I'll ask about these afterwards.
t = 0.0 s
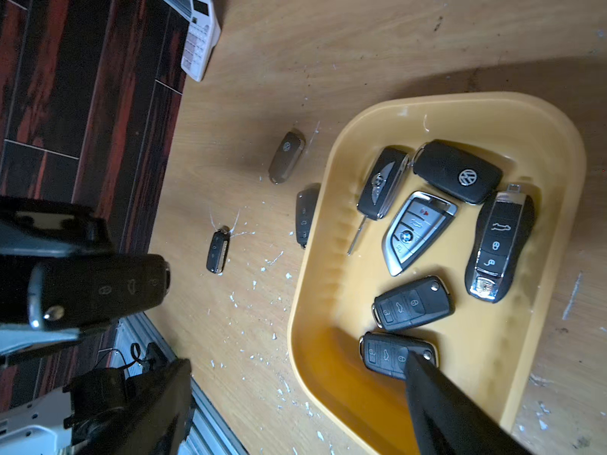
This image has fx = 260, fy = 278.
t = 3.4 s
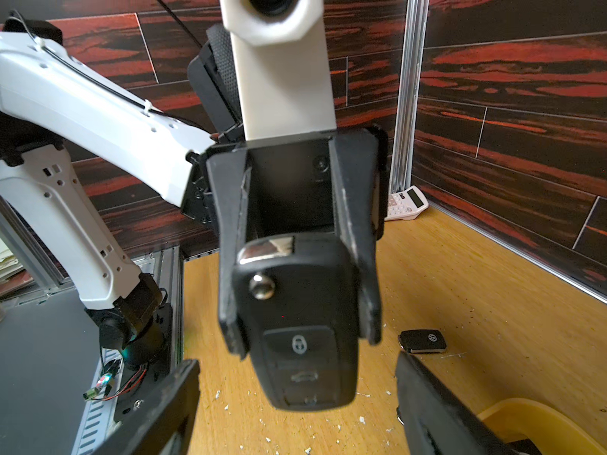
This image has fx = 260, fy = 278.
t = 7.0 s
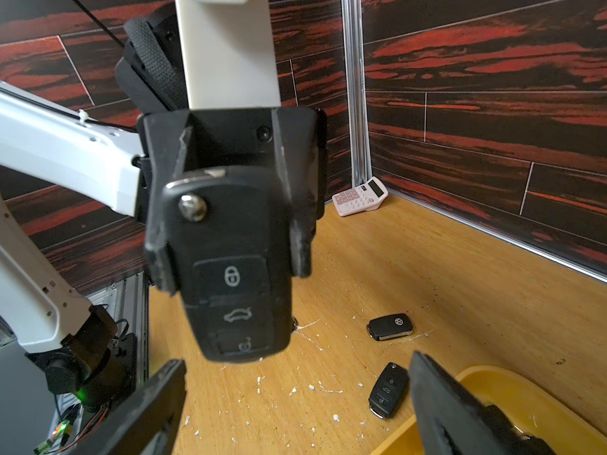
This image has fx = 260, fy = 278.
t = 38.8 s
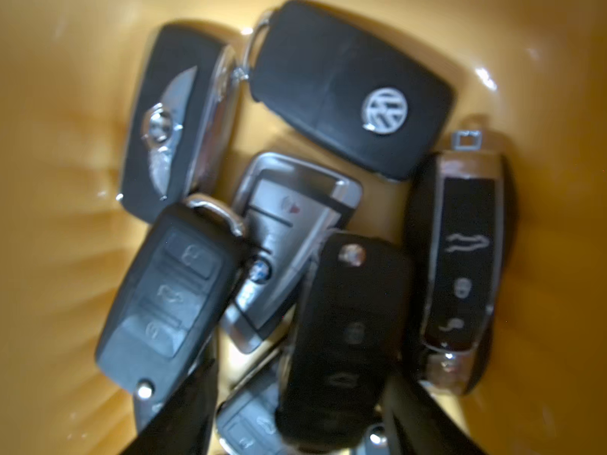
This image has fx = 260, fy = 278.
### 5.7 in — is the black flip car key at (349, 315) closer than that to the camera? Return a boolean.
True

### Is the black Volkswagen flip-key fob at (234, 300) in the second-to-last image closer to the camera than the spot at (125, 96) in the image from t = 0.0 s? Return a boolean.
True

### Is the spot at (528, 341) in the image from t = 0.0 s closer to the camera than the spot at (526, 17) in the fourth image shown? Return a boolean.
False

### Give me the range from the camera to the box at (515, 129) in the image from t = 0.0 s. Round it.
7 in.

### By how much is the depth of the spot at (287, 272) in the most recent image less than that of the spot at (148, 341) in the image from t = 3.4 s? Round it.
12 in.

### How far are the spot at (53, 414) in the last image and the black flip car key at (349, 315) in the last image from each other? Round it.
5 in.

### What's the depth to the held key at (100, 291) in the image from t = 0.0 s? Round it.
5 in.

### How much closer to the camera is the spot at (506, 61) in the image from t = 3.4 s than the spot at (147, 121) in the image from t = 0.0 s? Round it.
4 in.

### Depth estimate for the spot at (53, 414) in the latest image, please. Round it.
4 in.

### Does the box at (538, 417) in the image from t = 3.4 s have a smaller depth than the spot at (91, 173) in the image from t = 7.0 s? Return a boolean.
False

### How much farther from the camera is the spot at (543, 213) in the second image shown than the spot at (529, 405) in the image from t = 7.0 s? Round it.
10 in.

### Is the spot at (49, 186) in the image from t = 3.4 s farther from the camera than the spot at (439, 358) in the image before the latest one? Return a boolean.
False

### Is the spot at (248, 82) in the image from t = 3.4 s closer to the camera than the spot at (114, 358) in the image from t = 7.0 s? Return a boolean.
True

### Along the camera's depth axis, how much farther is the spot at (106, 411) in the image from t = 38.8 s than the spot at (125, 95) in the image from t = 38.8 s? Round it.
1 in.

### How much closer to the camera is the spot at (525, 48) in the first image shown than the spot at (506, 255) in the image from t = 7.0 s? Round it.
12 in.

